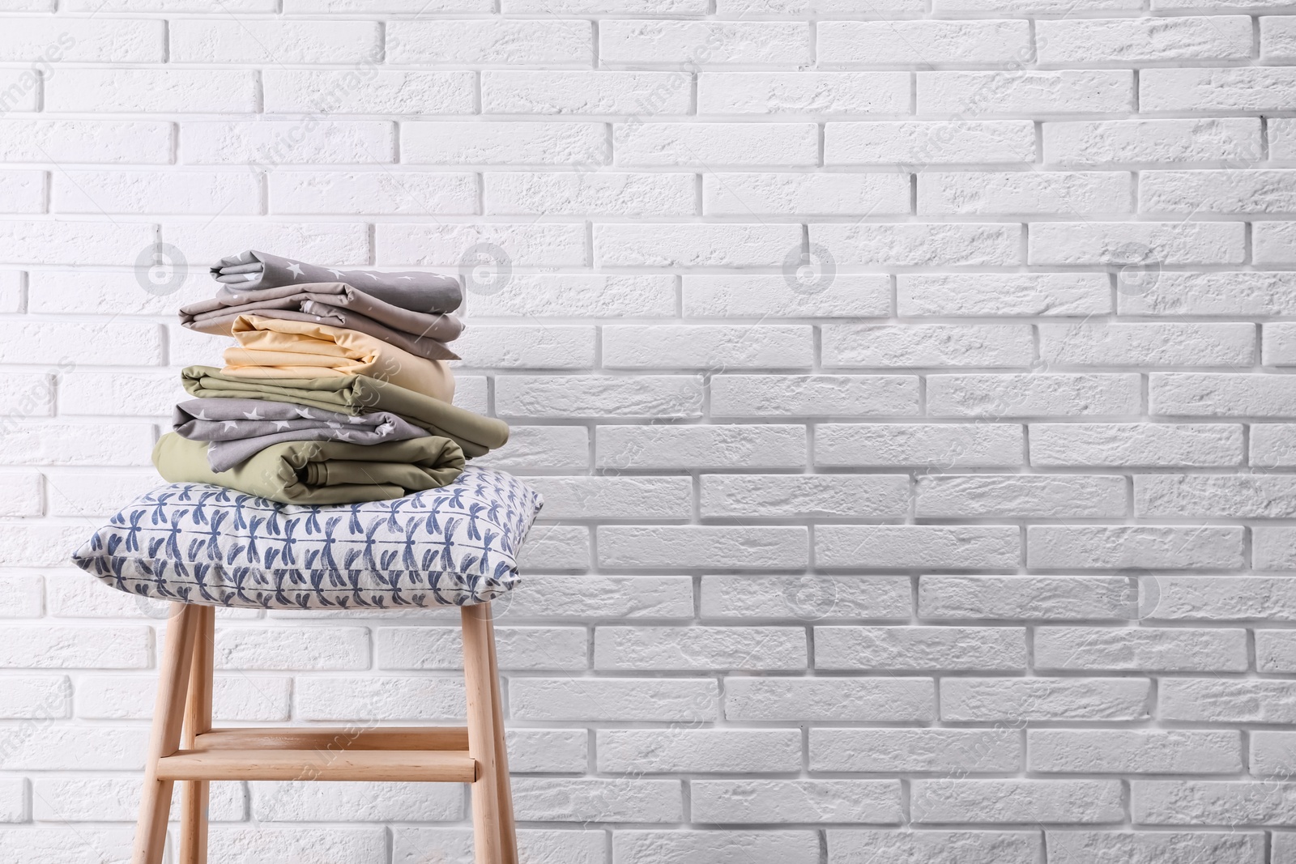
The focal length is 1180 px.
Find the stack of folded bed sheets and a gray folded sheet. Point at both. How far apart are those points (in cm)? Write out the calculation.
Stack of folded bed sheets: pixel (324, 386), depth ≈ 98.6 cm
Gray folded sheet: pixel (330, 313), depth ≈ 101.3 cm
Difference in the image plane ≈ 6.3 cm
Depth difference = 101.3 - 98.6 = 2.7 cm
Distance = sqrt(difference in the image plane^2 + depth difference^2) = sqrt(6.3^2 + 2.7^2) = 6.9 cm
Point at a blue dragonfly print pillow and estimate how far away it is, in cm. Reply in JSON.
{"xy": [317, 548], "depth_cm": 95.3}
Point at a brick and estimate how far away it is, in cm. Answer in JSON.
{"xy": [813, 395], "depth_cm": 131.7}
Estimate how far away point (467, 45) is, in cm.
131.4
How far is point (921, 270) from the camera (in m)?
1.320
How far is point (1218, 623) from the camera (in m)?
1.310
